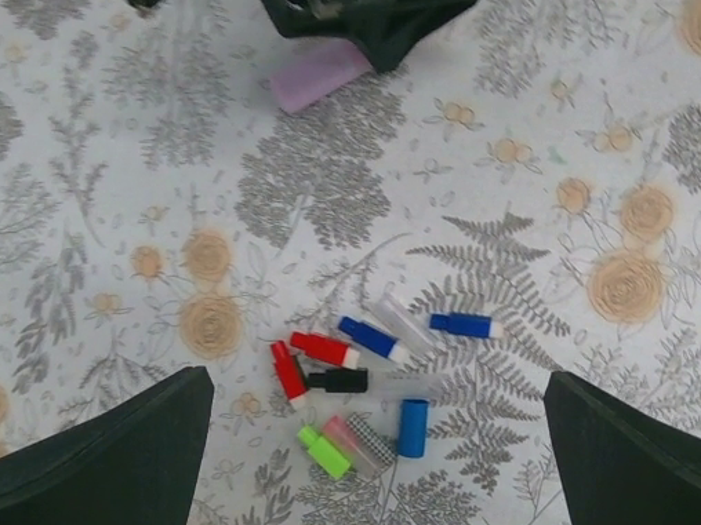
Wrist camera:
For the fingertips, which is closer: the dark blue pen cap at <413, 416> or the pink cap at <331, 65>?

the dark blue pen cap

